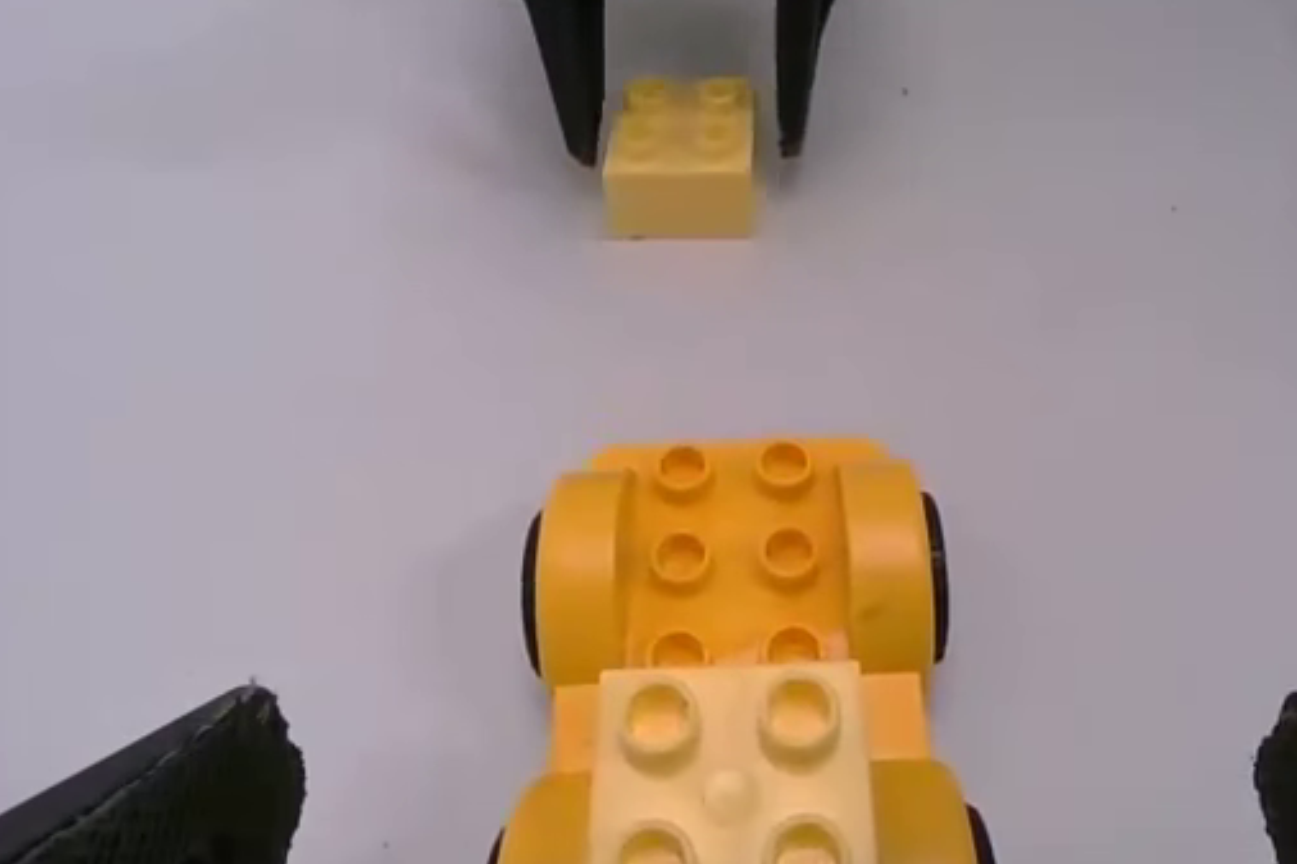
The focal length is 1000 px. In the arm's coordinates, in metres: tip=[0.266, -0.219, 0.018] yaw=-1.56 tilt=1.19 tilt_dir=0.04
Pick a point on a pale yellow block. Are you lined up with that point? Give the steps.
Pale yellow block: at (726, 839)
Spot straight below the gripper: (789, 821)
Offset right in the image ≈ -0.007 m
Offset up in the image ≈ -0.001 m
Image right, in the arm's axes = (cos(yaw), sin(yaw)) = (cos(-1.56), sin(-1.56)) = (0.011, -1.000)
Image up, in the arm's axes = (-sin(yaw), cos(yaw)) = (1.000, 0.011)
Move = offset right × image right + offset up × image up = -0.007 × (0.011, -1.000) + (-0.001) × (1.000, 0.011) = (-0.001, 0.007) m
New position = tip + move = (0.266, -0.219) + (-0.001, 0.007) = (0.265, -0.212) m
Length of the move = √((-0.001)² + 0.007²) = 0.007 m
Lined up (within 0.02 m)? 0.007 < 0.02, so yes
